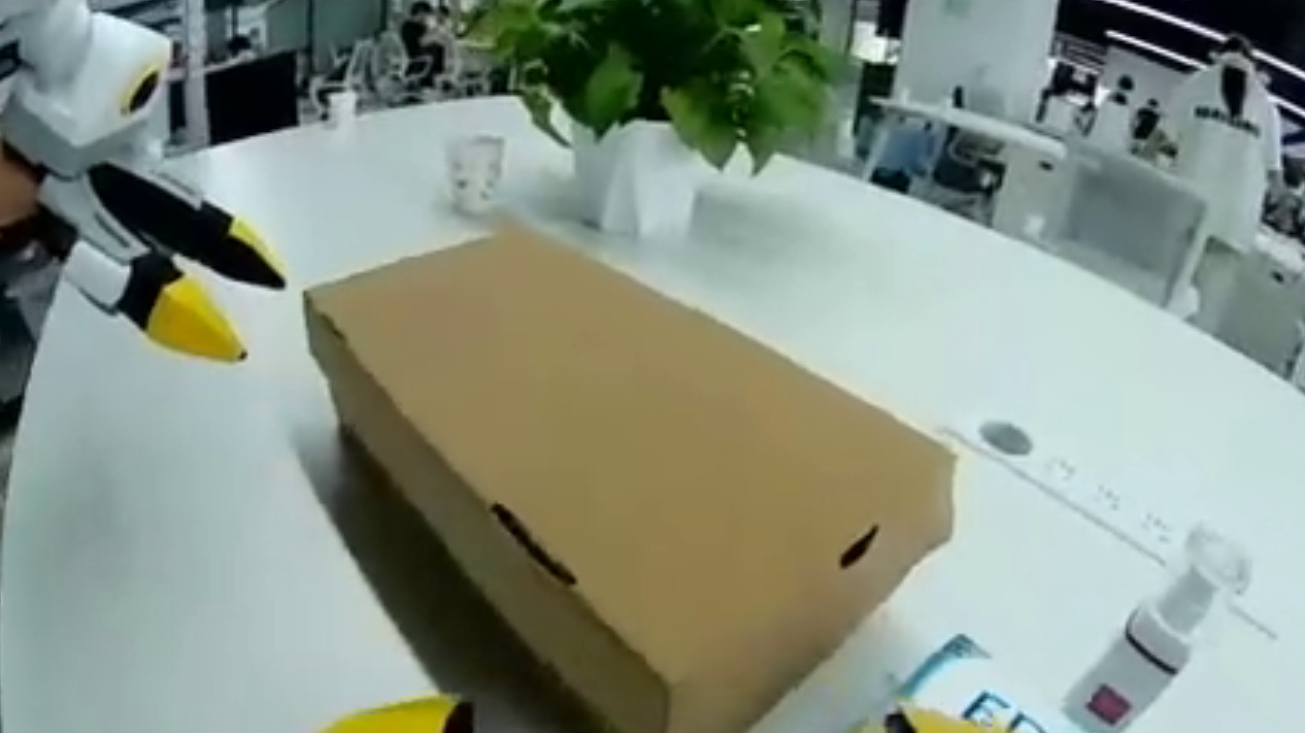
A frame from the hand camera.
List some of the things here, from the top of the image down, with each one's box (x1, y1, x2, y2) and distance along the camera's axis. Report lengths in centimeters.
1. white paper cup: [448, 136, 507, 216]; 69.0 cm
2. white office chair: [1039, 139, 1206, 309]; 142.2 cm

